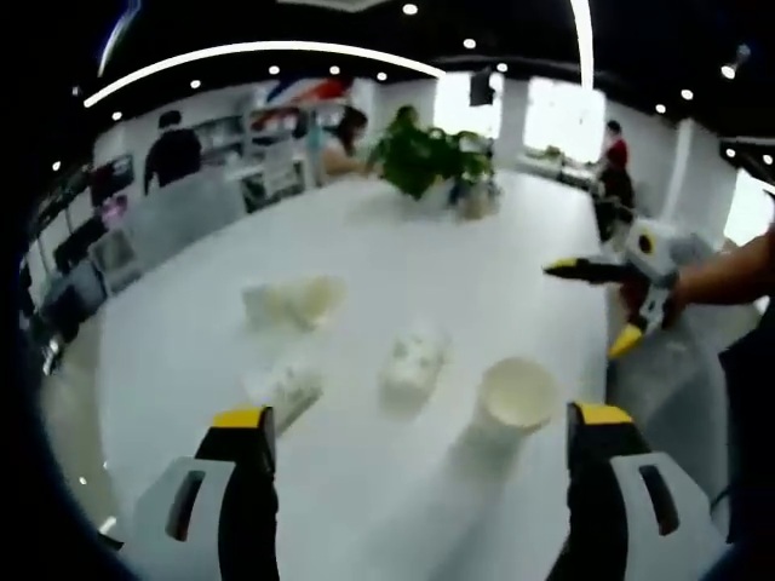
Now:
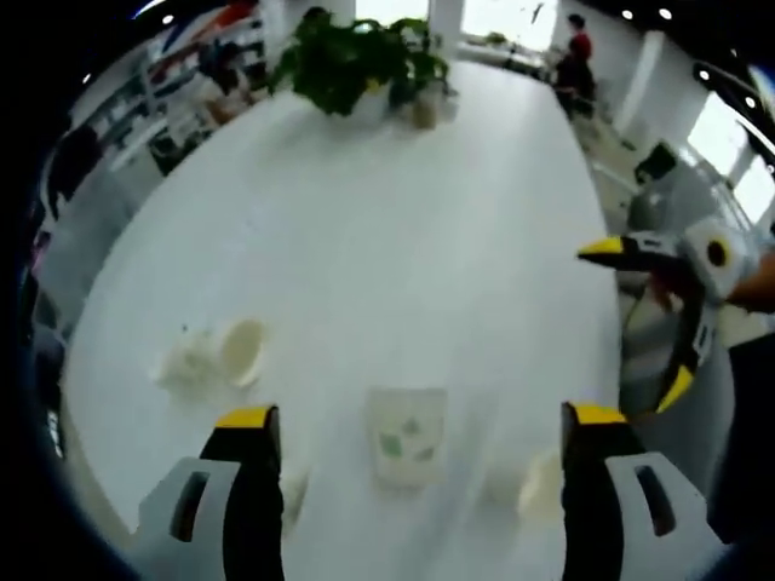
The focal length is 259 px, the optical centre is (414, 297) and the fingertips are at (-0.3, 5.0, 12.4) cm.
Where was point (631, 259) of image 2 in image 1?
[584, 269]
